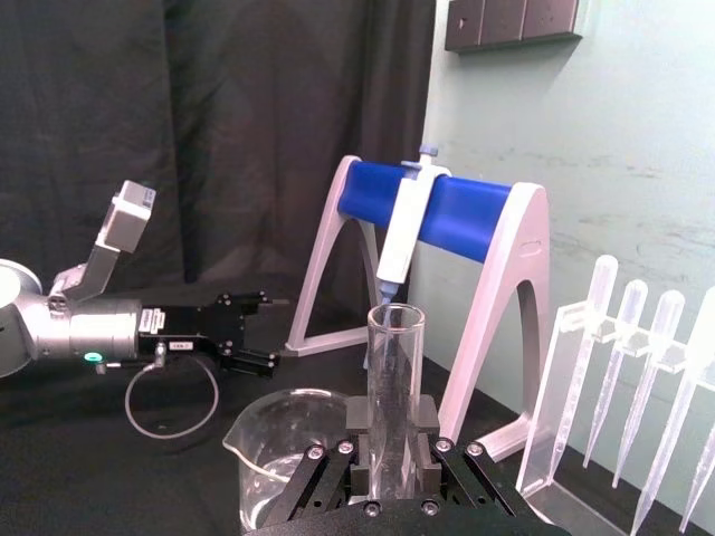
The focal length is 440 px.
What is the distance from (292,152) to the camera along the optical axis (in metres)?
0.88

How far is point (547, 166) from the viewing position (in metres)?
0.76

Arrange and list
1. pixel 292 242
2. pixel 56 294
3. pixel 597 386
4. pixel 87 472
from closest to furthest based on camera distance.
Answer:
pixel 56 294 < pixel 87 472 < pixel 597 386 < pixel 292 242

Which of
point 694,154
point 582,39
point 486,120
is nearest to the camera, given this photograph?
point 694,154

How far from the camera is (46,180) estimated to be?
679 mm

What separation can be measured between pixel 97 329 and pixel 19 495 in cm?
14.5

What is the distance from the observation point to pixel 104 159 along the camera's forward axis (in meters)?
0.70

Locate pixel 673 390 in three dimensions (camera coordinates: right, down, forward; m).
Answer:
(0.469, 0.180, 0.646)

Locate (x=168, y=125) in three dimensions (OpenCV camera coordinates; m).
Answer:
(-0.315, -0.239, 0.730)

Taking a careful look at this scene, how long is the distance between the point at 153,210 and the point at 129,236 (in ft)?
1.55

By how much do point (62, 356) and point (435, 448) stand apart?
374 mm

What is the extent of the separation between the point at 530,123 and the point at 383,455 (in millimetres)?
768

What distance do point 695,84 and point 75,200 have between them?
36.29 inches

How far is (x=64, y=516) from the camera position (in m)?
0.35

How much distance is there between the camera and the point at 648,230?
2.114 feet

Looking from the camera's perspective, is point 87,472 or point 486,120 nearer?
point 87,472

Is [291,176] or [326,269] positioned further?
[326,269]

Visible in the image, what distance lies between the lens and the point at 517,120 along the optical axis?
2.600 feet

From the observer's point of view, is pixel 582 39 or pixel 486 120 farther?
pixel 486 120

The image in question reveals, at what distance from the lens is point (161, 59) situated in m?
0.69

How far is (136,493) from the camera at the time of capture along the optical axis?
14.66 inches

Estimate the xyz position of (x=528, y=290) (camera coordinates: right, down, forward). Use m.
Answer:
(0.154, 0.020, 0.392)

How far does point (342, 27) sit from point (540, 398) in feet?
2.48
